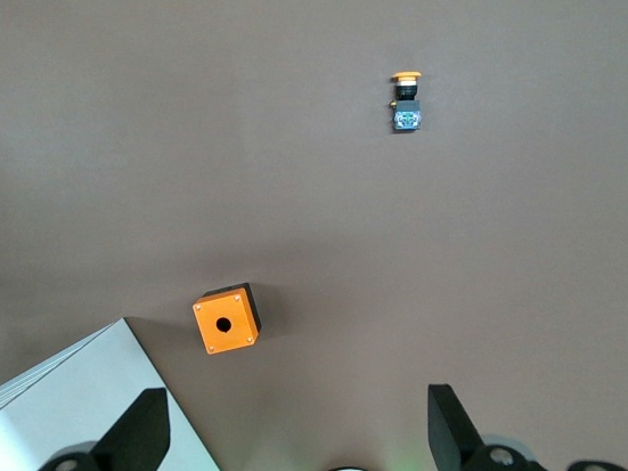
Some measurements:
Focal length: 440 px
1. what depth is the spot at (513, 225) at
around 64.4cm
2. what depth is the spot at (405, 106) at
around 59.9cm
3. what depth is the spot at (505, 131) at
around 62.2cm
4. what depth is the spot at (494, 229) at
around 64.7cm
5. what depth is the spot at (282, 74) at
around 62.7cm
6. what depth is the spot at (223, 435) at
around 73.1cm
